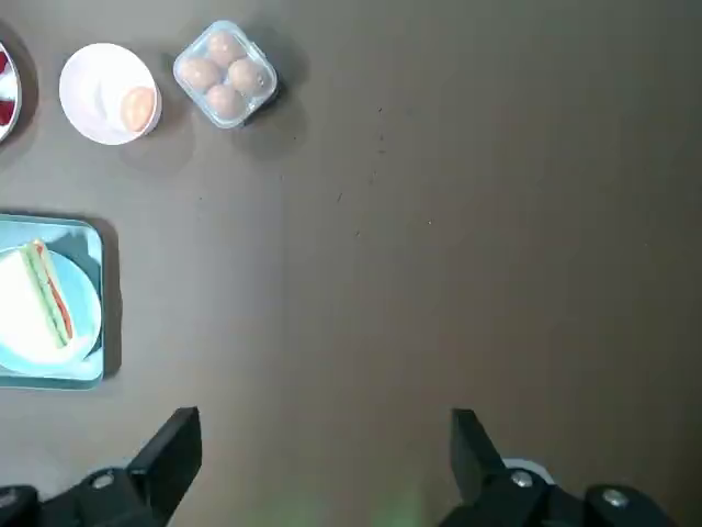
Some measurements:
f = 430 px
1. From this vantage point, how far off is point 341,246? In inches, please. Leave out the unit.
23.8
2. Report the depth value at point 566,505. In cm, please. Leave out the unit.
9.5
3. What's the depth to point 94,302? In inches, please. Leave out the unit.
23.4
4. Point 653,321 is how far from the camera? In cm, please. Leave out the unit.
63.3
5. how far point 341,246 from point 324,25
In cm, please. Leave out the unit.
29.3
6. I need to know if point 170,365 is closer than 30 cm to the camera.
No.
